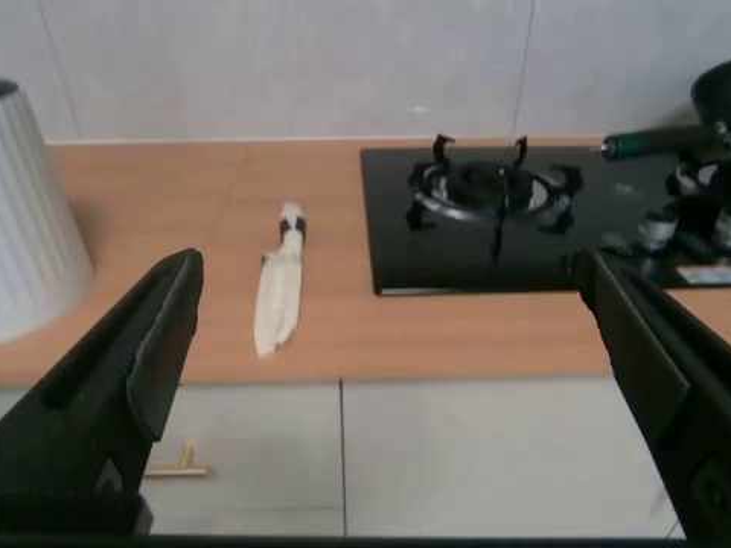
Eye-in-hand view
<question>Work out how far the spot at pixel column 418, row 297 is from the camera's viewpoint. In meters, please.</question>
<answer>0.506 meters.</answer>
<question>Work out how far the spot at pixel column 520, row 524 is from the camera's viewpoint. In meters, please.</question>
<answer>0.623 meters.</answer>
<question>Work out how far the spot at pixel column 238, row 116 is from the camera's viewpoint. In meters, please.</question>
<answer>0.885 meters.</answer>
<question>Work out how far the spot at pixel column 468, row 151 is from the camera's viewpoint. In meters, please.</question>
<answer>0.825 meters.</answer>
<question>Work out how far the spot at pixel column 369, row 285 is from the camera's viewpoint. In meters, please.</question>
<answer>0.522 meters.</answer>
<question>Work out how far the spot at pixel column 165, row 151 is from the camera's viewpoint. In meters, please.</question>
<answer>0.839 meters.</answer>
